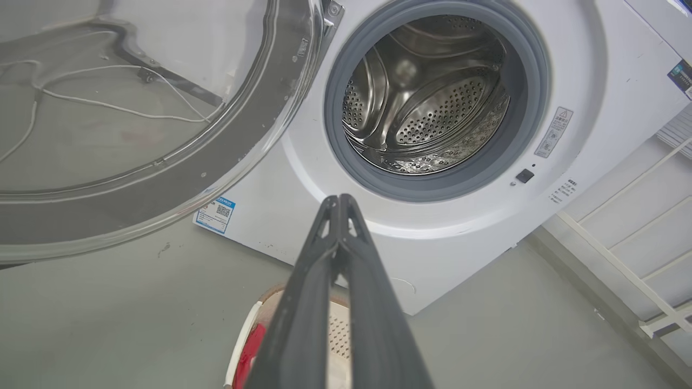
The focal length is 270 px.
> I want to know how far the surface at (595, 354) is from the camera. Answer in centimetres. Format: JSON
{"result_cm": 103.9}
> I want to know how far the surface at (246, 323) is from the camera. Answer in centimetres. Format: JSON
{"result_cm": 37.2}
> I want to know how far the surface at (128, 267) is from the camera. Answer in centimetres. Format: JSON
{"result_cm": 50.7}
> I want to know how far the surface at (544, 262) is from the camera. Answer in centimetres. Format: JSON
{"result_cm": 146.6}
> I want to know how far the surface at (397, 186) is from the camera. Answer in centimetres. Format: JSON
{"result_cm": 51.4}
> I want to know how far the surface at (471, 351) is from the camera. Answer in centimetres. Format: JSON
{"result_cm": 75.8}
